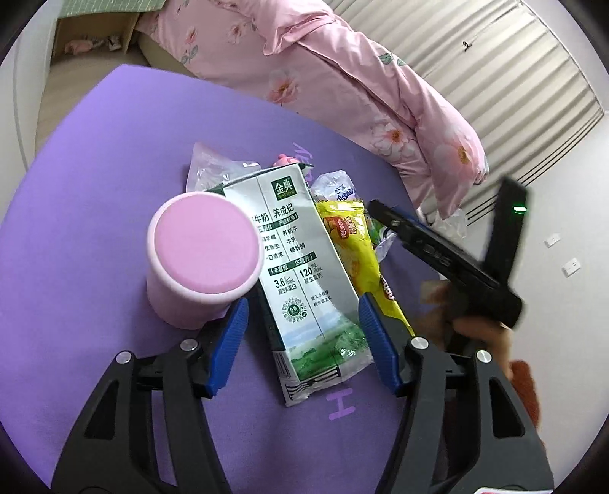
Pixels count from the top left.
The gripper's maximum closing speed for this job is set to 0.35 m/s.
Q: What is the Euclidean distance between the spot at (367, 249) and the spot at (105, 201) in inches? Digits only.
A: 7
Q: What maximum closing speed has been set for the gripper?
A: 0.35 m/s
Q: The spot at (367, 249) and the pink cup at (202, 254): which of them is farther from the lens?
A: spot at (367, 249)
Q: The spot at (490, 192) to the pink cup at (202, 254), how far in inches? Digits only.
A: 94
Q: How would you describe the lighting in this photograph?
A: Bright and fairly even
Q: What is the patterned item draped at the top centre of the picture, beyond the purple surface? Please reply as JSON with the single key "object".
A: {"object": "pink floral bedding"}
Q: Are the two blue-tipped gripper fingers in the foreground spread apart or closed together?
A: Spread apart
